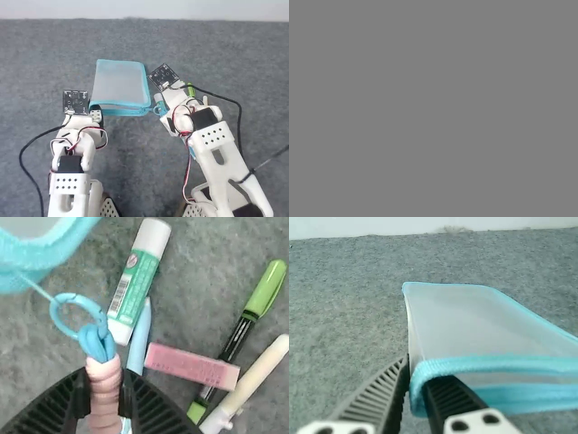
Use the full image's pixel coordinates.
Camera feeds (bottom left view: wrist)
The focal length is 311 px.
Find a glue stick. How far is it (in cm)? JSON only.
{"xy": [134, 275], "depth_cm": 19.5}
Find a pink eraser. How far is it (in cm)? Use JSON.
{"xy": [191, 365], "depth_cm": 20.0}
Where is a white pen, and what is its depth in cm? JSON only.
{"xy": [248, 384], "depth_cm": 21.5}
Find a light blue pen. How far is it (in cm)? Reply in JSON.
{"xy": [139, 338], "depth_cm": 20.4}
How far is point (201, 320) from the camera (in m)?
0.219
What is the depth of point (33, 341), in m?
0.205
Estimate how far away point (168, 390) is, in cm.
21.8
